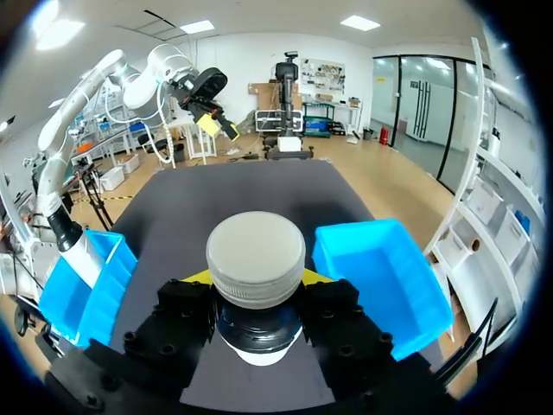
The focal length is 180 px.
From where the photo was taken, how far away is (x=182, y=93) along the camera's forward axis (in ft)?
1.042

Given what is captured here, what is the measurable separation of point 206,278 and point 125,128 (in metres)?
5.087

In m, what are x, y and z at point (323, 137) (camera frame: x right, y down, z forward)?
(1.232, -1.385, 3.632)

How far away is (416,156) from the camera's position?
9.181 ft

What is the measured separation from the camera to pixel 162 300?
6.4 centimetres

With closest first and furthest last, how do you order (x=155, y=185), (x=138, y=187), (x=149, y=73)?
(x=149, y=73) → (x=155, y=185) → (x=138, y=187)

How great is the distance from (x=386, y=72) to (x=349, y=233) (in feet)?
16.394

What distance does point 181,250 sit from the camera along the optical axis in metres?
0.327

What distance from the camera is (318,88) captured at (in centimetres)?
360.1

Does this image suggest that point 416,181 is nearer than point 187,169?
No

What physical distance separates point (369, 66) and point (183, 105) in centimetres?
522.2

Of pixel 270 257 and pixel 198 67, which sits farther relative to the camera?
pixel 198 67

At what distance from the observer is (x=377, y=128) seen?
3.869 m

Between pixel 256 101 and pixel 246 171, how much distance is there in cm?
385.1

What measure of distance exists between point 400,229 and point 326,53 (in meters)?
4.686

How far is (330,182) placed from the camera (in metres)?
0.538

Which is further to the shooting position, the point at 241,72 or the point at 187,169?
the point at 241,72

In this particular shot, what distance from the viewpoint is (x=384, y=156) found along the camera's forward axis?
288.0 centimetres

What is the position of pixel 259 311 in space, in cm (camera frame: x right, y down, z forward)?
(-0.3, 5.1, 7.4)

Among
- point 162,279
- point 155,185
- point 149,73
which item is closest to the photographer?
point 162,279

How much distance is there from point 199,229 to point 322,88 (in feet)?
14.772

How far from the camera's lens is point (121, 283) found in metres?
0.223

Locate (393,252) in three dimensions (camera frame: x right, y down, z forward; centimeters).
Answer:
(23.6, 9.2, 27.0)
